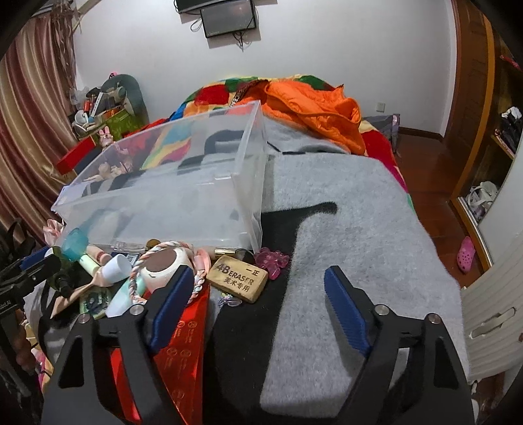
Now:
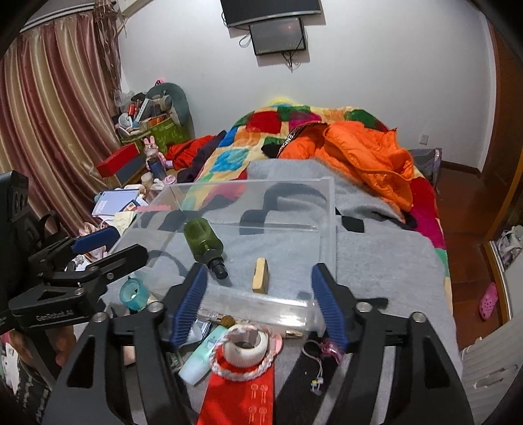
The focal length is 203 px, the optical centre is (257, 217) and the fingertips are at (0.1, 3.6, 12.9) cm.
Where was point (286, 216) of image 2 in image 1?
[223, 154]
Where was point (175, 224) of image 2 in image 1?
[120, 184]
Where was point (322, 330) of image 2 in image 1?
[257, 245]
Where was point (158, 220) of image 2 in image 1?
[106, 186]
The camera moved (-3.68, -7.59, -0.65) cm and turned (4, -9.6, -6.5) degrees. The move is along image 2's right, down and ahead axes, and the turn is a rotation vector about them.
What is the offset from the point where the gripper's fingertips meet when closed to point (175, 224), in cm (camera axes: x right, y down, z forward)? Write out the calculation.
Same point in image 1: (120, 184)
Lens distortion: too large to triangulate
Estimated depth ≈ 33.0 cm
Right of the camera ≈ -14.2 cm
Down from the camera ≈ 1.3 cm
Offset = (right, down, depth) - fingertips = (-14.2, 1.3, 33.0) - (0.1, 3.6, 12.9) = (-14.3, -2.3, 20.1) cm
Between the fingers? no
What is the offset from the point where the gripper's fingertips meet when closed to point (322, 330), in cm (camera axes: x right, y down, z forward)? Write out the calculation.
Same point in image 1: (257, 245)
Lens distortion: too large to triangulate
Estimated depth ≈ 15.7 cm
Right of the camera ≈ 5.9 cm
Down from the camera ≈ 10.4 cm
Offset = (right, down, depth) - fingertips = (5.9, 10.4, 15.7) - (0.1, 3.6, 12.9) = (5.8, 6.8, 2.8) cm
Between the fingers? no
